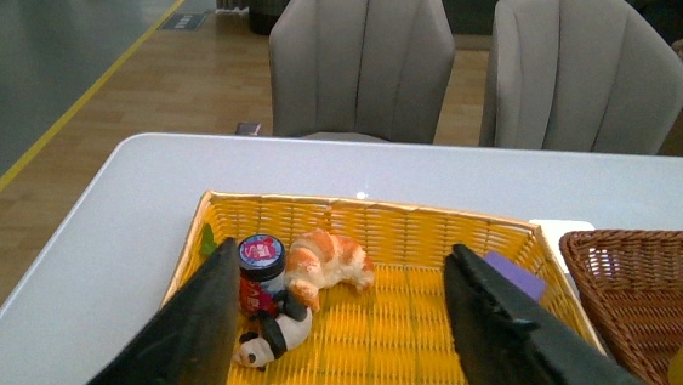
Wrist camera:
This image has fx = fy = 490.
Relative to the jaws, the side-to-side position of the basket at column 374, row 373 is 0.064 m to the right.
The forward distance from the fingertips along the gripper's pointing direction to the croissant is 0.295 m.
Relative to where the jaws point in the wrist view, the croissant is 0.266 m down.
Projected onto the approach axis, the distance from the fingertips to the basket at column 374, row 373 comes to 0.201 m.
